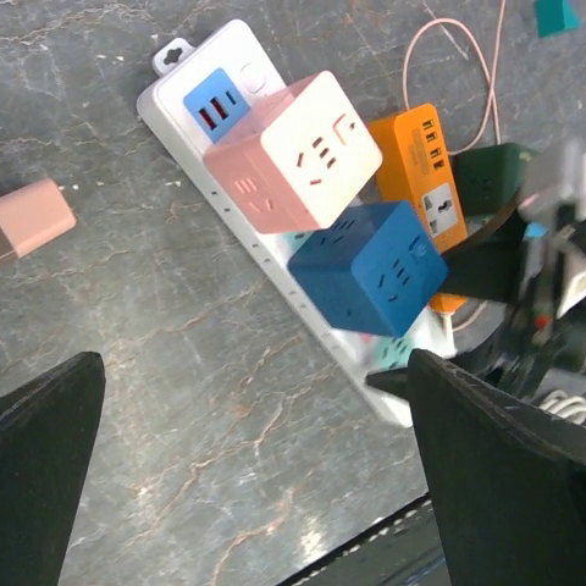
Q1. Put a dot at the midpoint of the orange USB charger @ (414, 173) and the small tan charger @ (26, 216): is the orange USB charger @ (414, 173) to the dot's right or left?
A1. right

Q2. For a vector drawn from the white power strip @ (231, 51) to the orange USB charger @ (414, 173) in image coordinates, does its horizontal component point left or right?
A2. right

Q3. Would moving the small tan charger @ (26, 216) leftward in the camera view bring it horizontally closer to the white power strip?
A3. no

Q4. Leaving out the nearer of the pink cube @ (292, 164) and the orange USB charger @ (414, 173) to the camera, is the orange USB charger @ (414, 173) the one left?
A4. yes

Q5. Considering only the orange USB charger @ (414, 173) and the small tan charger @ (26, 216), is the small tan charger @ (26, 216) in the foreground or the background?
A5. the foreground

